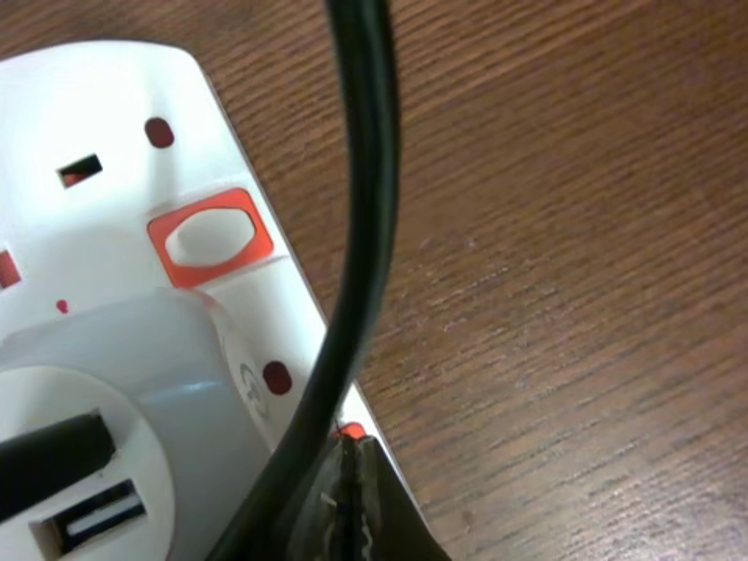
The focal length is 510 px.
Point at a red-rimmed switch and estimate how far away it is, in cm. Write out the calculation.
Position in the image: (212, 239)
Opposite edges: (160, 258), (259, 218)
Apparent span = √((259 − 160)² + (258 − 218)²) = 107 px
Actual span ≈ 2.1 cm
Depth = focal length × actual span ÷ apparent span = 510 × 2.1 ÷ 107 = 10.0 cm
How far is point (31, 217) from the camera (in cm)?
9.9
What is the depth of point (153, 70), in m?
0.10
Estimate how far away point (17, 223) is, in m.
0.10
